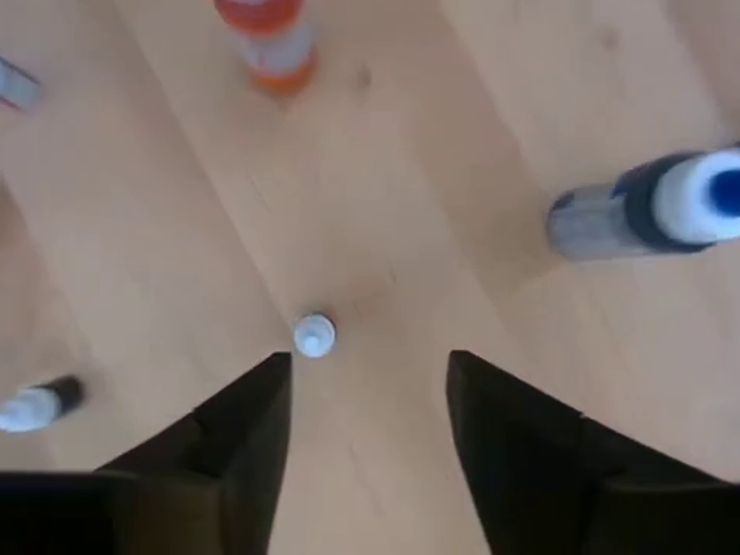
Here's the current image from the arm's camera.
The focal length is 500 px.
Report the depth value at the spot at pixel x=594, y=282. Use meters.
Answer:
Approx. 0.252 metres.
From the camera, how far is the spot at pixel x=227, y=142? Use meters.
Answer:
Approx. 0.241 metres.
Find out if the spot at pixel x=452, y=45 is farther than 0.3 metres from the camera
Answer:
No.
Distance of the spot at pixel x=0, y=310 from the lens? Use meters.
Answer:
Approx. 0.235 metres.
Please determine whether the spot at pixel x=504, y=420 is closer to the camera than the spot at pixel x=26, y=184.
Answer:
Yes.
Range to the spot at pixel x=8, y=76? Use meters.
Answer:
Approx. 0.218 metres.
